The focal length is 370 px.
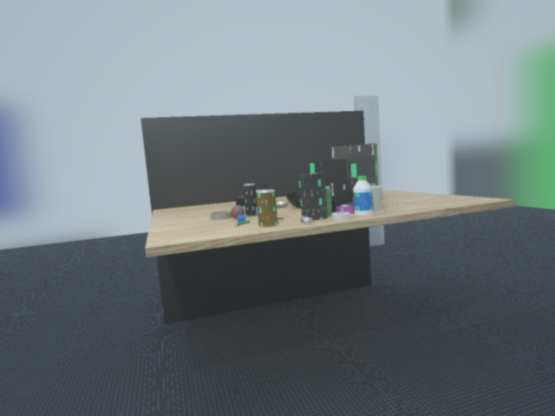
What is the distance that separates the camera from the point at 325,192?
1.311 meters

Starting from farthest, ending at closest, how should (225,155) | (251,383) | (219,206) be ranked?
(225,155)
(219,206)
(251,383)

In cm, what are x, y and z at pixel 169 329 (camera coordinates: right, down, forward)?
(-61.5, 69.4, 210.1)

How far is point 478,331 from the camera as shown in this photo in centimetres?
181.5

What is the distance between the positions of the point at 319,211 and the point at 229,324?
1.122m

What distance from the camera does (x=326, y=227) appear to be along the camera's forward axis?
121.6cm

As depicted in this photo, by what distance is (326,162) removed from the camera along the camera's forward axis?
1.446 meters

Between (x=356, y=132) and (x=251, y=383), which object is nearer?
(x=251, y=383)

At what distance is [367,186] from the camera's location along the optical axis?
1.339m

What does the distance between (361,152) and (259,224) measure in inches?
25.01

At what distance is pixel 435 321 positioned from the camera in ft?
6.434

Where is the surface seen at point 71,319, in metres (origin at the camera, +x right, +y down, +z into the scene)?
(-1.321, 0.715, 2.368)

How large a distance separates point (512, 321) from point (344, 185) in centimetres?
121.6

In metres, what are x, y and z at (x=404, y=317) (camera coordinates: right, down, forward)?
(0.699, 0.603, 2.031)

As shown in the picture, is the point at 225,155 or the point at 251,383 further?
the point at 225,155

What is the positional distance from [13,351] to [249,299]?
1.298 metres

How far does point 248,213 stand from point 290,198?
0.719 feet

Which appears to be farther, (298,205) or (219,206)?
(219,206)

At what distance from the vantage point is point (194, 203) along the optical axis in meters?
2.166

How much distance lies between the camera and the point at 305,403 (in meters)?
1.372

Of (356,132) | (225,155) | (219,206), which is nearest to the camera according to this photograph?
(219,206)

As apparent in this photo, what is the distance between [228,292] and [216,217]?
35.96 inches

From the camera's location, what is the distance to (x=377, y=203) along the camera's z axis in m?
1.407
